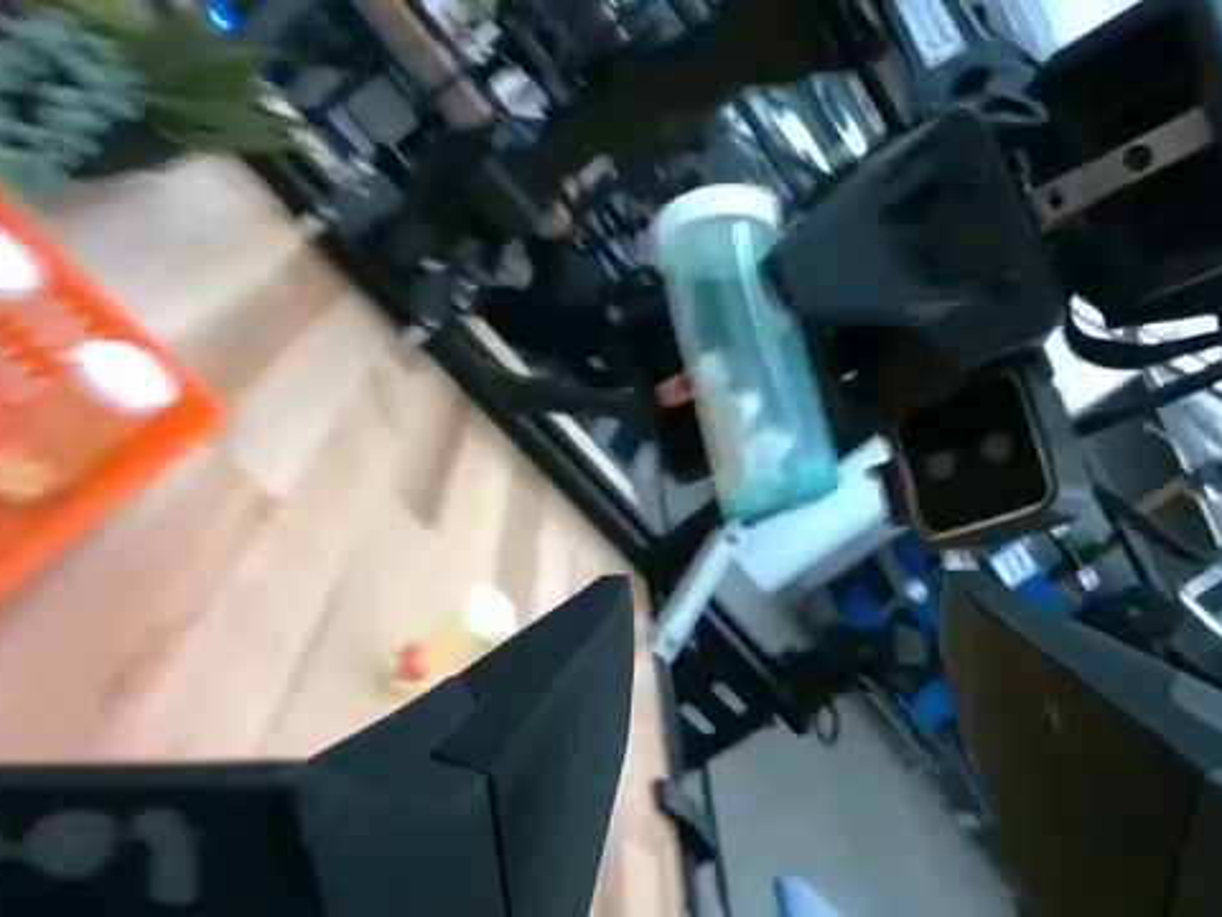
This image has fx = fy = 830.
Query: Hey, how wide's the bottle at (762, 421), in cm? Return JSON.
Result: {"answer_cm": 2.4}
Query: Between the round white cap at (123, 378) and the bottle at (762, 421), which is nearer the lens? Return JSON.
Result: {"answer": "bottle"}
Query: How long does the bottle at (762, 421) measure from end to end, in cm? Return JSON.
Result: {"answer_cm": 6.6}
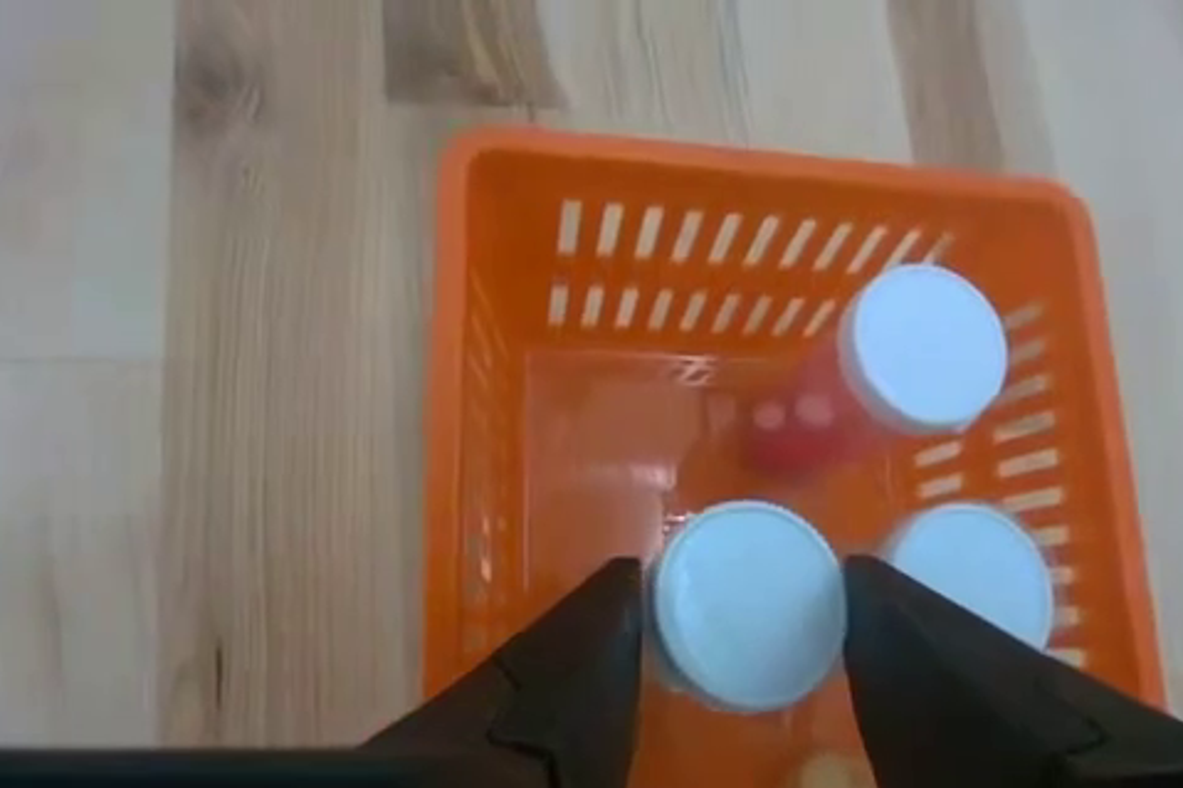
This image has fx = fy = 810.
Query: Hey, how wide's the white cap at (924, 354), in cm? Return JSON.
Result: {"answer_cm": 2.6}
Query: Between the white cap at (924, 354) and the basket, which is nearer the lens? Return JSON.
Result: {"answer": "white cap"}
